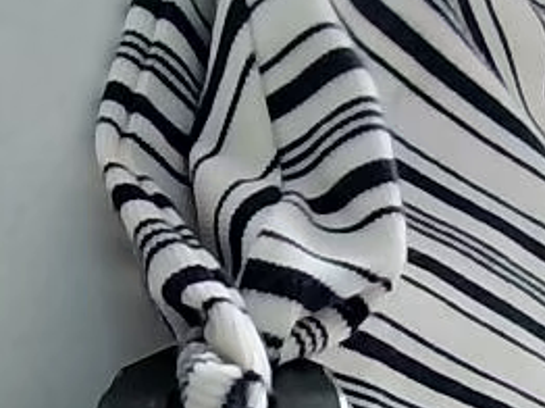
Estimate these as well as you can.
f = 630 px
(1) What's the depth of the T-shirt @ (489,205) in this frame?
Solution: 0.142m
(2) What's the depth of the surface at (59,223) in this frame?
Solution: 0.097m
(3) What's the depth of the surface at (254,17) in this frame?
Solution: 0.115m
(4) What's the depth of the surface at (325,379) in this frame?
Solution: 0.076m
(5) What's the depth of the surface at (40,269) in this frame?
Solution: 0.093m
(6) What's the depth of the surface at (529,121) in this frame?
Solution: 0.151m
